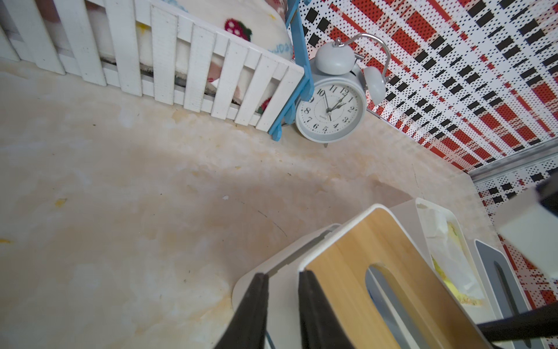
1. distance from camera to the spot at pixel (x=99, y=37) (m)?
0.175 m from the camera.
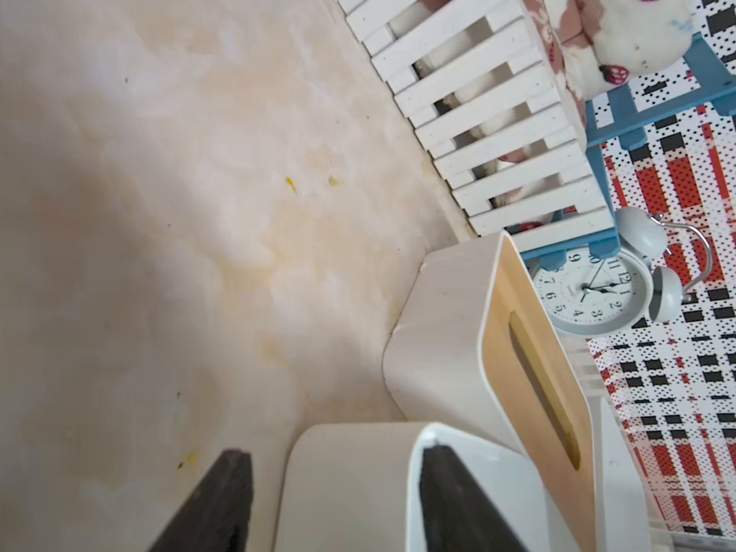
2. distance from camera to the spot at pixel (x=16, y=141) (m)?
0.109 m from the camera.
